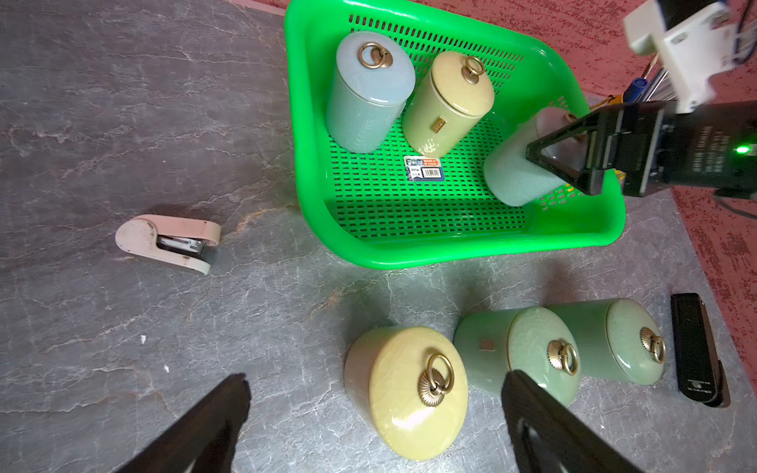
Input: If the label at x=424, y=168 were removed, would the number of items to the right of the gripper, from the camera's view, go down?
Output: Yes.
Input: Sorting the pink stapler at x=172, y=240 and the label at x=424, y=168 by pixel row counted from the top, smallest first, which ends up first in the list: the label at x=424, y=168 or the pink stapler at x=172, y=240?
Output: The label.
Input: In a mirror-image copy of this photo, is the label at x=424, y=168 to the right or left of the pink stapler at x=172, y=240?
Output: Left.
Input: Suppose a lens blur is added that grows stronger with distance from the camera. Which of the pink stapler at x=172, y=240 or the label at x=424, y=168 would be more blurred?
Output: The label.
